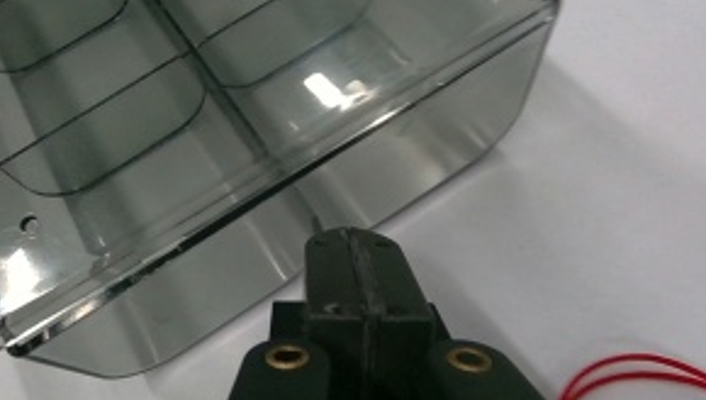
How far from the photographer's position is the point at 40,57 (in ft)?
0.561

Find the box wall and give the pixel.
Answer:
(181,123)

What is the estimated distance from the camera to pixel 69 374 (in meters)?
0.128

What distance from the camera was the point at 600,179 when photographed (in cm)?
14.0

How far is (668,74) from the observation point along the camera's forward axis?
15.2 centimetres

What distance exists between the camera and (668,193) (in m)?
0.137

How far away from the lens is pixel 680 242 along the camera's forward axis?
131 millimetres

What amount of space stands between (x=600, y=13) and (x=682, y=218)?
6.5 cm

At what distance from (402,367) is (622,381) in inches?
2.67

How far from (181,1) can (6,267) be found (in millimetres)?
116

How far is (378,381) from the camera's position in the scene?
7.6 centimetres

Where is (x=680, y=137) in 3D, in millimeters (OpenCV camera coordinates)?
(81, -15, 143)

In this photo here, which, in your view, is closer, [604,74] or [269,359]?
[269,359]

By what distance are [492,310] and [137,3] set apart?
0.489ft

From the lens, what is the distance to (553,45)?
0.160 meters

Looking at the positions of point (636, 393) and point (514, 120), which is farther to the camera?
point (514, 120)

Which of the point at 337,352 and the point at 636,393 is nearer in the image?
the point at 337,352

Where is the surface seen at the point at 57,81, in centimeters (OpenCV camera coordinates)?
(-9.7, -3.9, 16.5)
